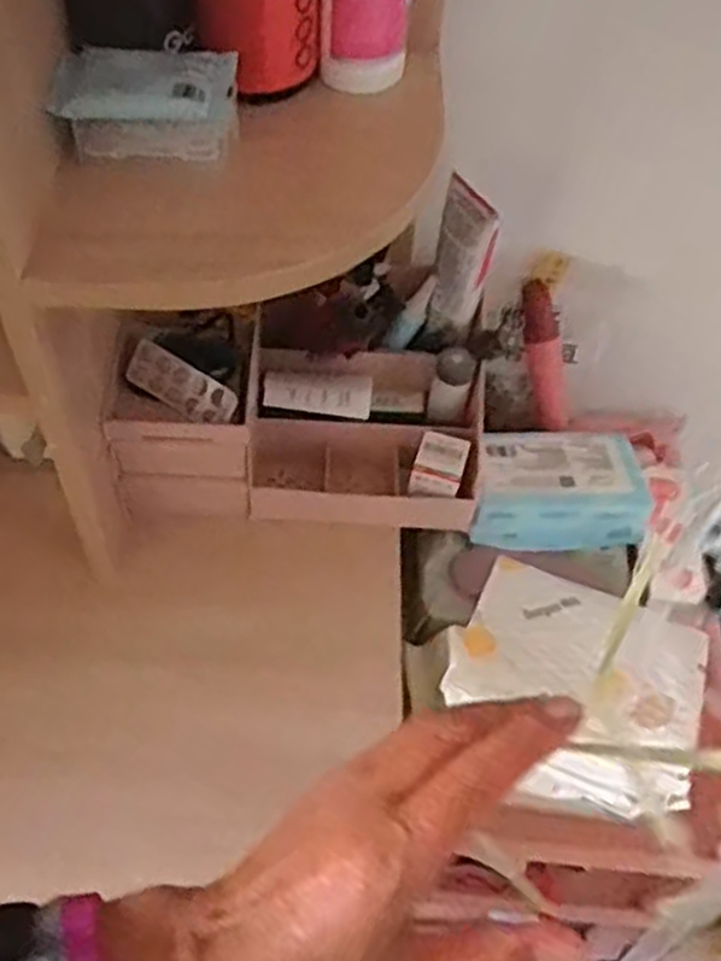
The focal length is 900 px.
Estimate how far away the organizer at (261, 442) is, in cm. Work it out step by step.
Opposite edges: (105, 419), (481, 437)
Real span ≈ 30.4 cm
Apparent span = sqrt((481 - 105)^2 + (437 - 419)^2) = 376 px
Depth = focal length * real span / apparent span = 900 * 30.4 / 376 = 72.8 cm
